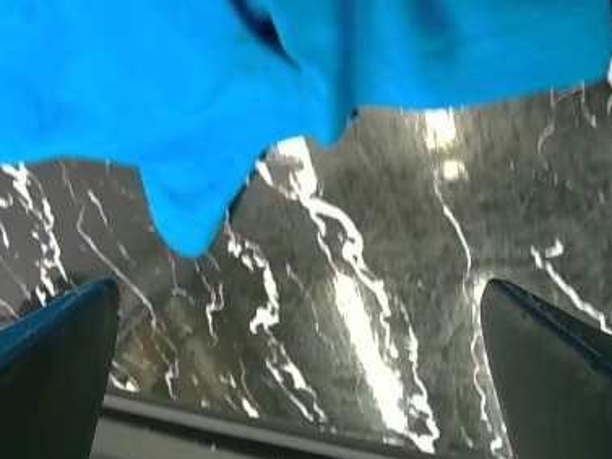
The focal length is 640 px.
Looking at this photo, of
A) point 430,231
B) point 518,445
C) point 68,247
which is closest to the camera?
point 518,445

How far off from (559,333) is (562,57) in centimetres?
8.4

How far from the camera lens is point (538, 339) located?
4.52 inches

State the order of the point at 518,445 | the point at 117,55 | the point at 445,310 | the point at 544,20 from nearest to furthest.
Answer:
the point at 518,445 < the point at 544,20 < the point at 117,55 < the point at 445,310

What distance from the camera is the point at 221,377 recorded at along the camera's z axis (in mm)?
354

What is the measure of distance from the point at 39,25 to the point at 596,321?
212mm

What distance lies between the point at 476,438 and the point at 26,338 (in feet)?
0.744

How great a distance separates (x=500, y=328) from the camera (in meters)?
0.137

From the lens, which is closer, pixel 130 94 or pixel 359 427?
pixel 130 94

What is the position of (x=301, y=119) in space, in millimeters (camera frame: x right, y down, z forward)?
(-2, -36, 209)

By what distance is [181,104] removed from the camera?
0.215 metres

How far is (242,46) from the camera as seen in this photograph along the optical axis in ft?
0.590

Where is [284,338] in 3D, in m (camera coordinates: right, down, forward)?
(-0.010, 0.051, 0.303)

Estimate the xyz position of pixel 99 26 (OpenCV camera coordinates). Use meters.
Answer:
(-0.064, -0.063, 0.195)

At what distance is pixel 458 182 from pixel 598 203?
0.139 feet

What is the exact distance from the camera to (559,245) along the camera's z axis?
0.204m

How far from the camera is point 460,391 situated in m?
0.269

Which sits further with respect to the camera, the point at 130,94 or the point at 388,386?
the point at 388,386

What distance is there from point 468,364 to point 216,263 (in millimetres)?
119

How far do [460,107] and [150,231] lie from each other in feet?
0.554

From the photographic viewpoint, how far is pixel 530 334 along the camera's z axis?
4.71 inches

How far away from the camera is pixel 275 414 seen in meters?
0.351

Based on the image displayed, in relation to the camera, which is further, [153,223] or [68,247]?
[68,247]
